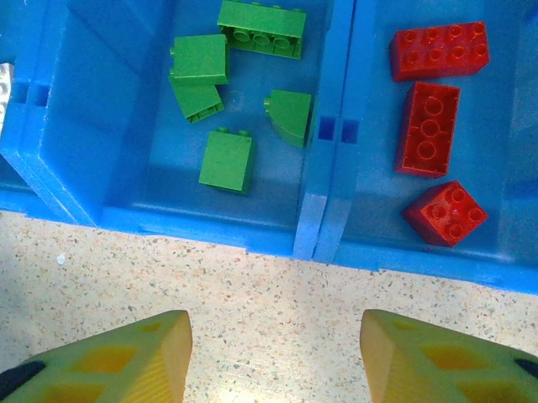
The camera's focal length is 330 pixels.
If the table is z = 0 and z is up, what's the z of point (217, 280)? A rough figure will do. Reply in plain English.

Measured up from the table, point (217, 280) is at 0in.

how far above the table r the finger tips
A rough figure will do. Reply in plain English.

To bring its tips level with the table, the hand must descend 7in.

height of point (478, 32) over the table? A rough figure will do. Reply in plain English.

Relative to the table, the height of point (478, 32) is 1in.

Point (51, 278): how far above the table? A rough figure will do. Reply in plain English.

Point (51, 278) is 0in above the table.

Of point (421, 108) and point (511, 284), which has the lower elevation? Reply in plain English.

The one that's lower is point (421, 108).

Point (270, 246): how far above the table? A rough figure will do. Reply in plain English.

Point (270, 246) is 2in above the table.

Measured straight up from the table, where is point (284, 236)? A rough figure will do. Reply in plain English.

Measured up from the table, point (284, 236) is at 2in.

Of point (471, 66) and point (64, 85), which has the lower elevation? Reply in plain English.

The one that's lower is point (471, 66).

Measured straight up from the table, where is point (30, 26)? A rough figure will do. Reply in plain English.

Point (30, 26) is 4in above the table.

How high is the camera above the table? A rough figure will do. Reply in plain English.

The camera is 10in above the table.

